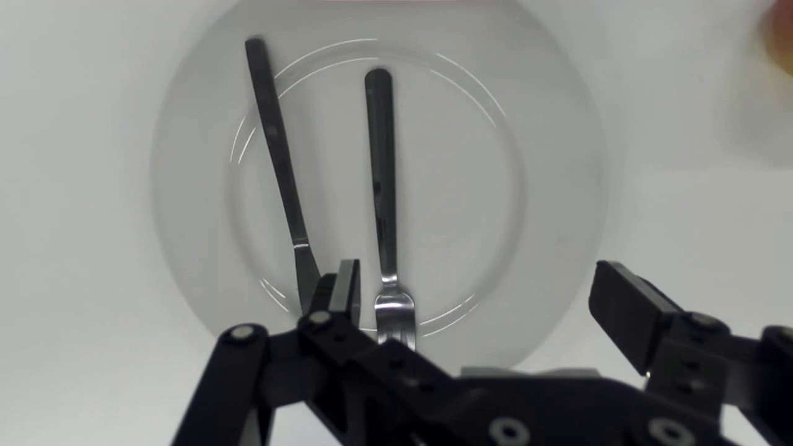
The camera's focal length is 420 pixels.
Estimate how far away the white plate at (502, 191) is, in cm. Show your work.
Real size ≈ 25.1 cm
Opposite edges: (153, 184), (603, 187)
Size in the image = sqrt((603 - 153)^2 + (187 - 184)^2) = 450 px
Distance = focal length * real size / size in the image = 420 * 25.1 / 450 = 23.4 cm
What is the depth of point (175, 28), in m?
0.25
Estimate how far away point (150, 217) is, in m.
0.28
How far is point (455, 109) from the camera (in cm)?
24.0
